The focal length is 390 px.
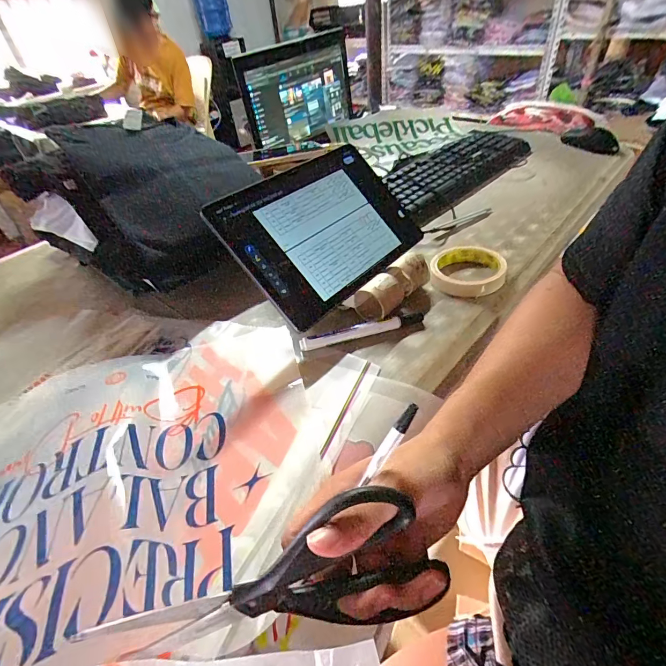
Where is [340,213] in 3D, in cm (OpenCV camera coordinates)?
(1.0, -15.0, 48.5)

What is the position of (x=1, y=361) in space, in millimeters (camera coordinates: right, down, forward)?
(-409, 35, 479)

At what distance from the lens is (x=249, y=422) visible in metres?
0.361

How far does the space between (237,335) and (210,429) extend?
123 mm

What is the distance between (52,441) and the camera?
1.125 feet

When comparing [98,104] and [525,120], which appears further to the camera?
[98,104]

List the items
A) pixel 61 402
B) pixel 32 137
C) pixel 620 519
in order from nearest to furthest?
pixel 620 519, pixel 61 402, pixel 32 137

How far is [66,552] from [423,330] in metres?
0.363

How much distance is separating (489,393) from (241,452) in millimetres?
211

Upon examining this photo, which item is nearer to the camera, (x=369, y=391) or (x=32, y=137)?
(x=369, y=391)

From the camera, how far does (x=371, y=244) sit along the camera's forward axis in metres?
0.491

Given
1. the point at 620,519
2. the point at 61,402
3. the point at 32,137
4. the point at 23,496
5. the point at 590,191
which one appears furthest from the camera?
the point at 32,137

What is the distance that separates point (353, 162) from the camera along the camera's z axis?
1.734 ft

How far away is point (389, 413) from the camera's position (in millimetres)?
358

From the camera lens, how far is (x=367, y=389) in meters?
0.380

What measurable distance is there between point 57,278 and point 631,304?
0.774m

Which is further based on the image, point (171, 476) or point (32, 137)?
point (32, 137)

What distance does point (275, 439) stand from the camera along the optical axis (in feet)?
1.131

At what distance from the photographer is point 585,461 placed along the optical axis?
379 mm

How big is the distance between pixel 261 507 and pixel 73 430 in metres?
0.186

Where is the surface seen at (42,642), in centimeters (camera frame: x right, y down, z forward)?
(-15.8, 16.8, 21.1)

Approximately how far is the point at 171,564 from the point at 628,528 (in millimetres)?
379

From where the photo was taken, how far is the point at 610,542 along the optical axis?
0.345 metres
